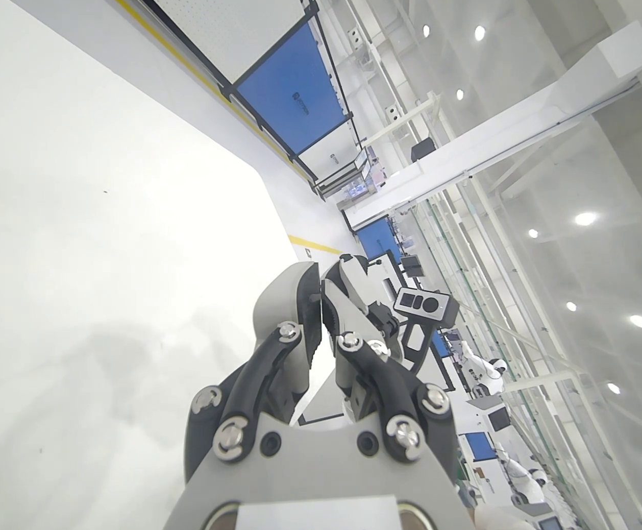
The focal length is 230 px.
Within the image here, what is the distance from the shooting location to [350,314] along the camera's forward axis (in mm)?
106

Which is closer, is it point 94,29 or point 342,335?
point 342,335

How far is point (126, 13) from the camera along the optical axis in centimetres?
141.4

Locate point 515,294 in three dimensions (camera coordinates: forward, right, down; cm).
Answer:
(381.2, 314.1, 48.1)

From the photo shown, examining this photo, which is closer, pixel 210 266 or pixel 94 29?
pixel 210 266

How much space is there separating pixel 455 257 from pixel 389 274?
12.284ft

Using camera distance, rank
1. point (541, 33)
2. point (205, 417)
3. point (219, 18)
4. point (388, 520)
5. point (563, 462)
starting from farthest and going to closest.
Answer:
point (563, 462), point (541, 33), point (219, 18), point (205, 417), point (388, 520)

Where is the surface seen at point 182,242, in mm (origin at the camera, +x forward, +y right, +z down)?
(307, -193, -31)

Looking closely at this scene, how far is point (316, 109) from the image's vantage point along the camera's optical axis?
262.4 cm

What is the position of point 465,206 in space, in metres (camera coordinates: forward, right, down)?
(4.024, 2.473, -1.011)

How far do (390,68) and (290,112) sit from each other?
8.420ft

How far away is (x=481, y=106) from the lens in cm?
319.3

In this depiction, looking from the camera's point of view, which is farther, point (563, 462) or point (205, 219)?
point (563, 462)

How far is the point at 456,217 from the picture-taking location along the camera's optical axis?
4236 mm

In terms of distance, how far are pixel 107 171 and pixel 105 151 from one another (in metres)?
0.027

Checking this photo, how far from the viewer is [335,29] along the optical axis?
133.62 inches

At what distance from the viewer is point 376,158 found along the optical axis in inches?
152.88

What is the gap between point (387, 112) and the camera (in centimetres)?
376.9

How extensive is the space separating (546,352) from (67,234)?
5328 millimetres

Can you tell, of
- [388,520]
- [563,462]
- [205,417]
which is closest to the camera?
[388,520]

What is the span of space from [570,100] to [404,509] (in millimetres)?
3365

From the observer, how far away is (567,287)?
3.254 meters

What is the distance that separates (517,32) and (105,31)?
11.739ft
